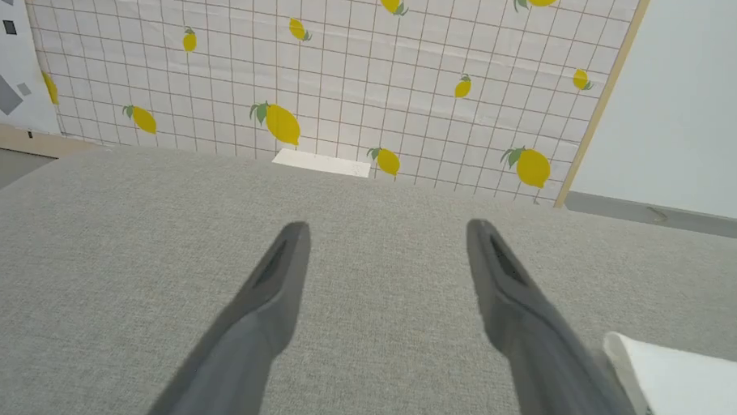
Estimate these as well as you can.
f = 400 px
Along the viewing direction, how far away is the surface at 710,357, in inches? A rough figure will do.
Close to 10 inches.

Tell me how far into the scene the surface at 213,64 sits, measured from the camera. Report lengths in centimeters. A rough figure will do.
Approximately 88 centimeters.

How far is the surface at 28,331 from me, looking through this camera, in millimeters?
Its depth is about 219 millimeters.

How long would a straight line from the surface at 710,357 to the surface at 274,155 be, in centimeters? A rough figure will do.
It comes to 89 centimeters.

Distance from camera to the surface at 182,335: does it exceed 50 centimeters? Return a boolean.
false

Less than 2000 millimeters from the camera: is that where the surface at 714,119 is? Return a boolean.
true

